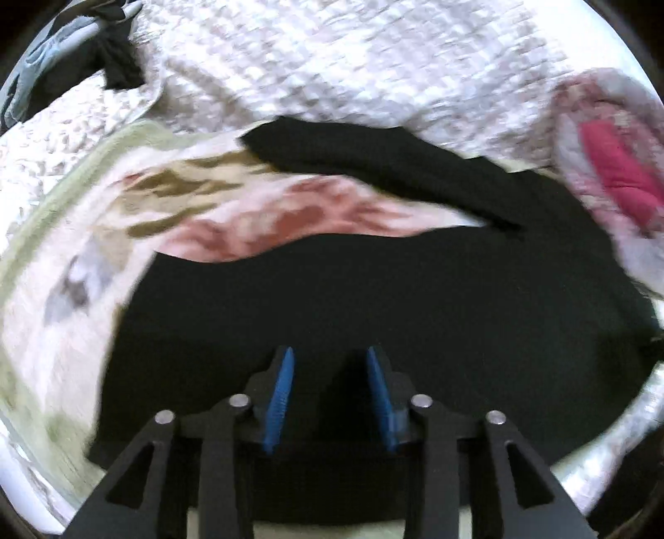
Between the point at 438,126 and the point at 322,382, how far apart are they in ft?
1.515

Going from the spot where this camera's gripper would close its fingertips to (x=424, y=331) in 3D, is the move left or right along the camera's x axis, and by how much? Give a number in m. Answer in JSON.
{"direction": "right", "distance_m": 0.056}

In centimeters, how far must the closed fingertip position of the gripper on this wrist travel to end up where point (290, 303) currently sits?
3.7

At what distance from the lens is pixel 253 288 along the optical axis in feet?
0.502

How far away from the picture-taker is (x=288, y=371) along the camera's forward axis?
106 millimetres

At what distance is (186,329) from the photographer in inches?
5.11

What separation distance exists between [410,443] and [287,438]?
6.2 centimetres

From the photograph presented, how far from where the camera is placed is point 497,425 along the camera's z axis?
58 millimetres

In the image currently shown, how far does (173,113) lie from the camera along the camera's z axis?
0.319 metres

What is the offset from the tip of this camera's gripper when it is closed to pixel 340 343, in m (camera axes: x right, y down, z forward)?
(0.007, -0.004, 0.003)

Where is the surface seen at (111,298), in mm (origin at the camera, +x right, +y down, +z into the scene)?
(-146, 9, 127)

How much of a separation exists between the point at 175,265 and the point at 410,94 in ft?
1.406

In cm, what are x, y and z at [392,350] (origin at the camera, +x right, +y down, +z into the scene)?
(3.5, 3.6, 13.2)

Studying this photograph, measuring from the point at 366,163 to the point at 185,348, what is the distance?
24.3cm

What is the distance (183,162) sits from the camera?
0.213 m

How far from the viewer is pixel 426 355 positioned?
130mm

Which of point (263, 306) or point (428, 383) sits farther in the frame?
point (263, 306)

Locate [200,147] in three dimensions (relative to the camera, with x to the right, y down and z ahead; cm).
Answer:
(-14.6, -15.7, 23.4)

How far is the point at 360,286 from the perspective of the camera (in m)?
0.155

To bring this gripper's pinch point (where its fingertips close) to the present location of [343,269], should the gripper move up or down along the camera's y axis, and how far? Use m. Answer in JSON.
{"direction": "up", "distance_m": 0.045}

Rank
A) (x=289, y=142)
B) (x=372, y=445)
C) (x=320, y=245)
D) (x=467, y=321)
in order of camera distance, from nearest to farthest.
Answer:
(x=372, y=445)
(x=467, y=321)
(x=320, y=245)
(x=289, y=142)

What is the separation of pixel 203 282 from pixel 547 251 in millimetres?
296

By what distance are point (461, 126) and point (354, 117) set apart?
20.7 centimetres

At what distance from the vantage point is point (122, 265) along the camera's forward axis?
5.55 inches

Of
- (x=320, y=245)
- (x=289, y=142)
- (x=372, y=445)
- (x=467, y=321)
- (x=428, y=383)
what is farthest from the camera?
(x=289, y=142)

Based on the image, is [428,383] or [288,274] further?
[288,274]
